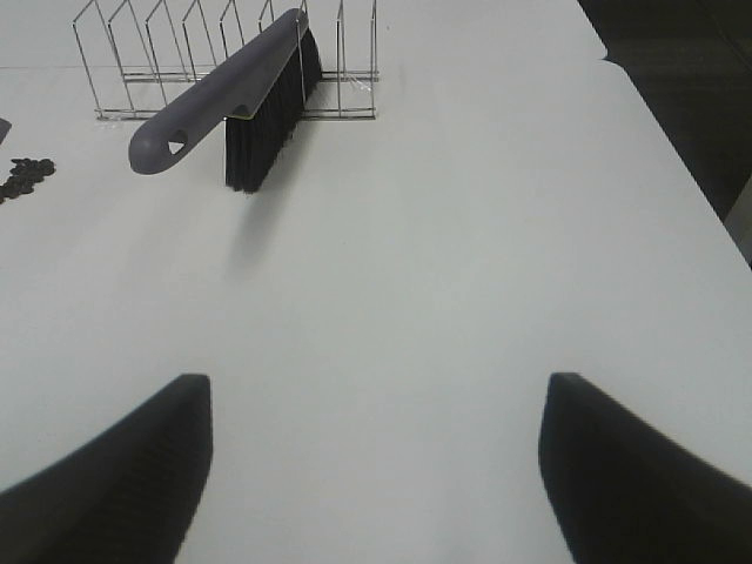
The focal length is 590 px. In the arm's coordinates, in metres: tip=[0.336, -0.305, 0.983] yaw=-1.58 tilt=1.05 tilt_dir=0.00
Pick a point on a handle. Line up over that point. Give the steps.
Handle: pixel (239, 85)
Spot straight below the gripper: below the image
Error right in the image ~ -0.103 m
Error up in the image ~ 0.356 m
Image right, in the arm's axes = (cos(yaw), sin(yaw)) = (cos(-1.58), sin(-1.58)) = (-0.009, -1.000)
Image up, in the arm's axes = (-sin(yaw), cos(yaw)) = (1.000, -0.009)
Move = error right * image right + error up * image up = -0.103 * (-0.009, -1.000) + 0.356 * (1.000, -0.009) = (0.357, 0.100) m
Goal = tip + move = (0.336, -0.305) + (0.357, 0.100) = (0.693, -0.205) m
Distance to move = sqrt(0.357**2 + 0.100**2) = 0.371 m
Lined up to begin with (within 0.02 m)? 0.371 >= 0.02, so no
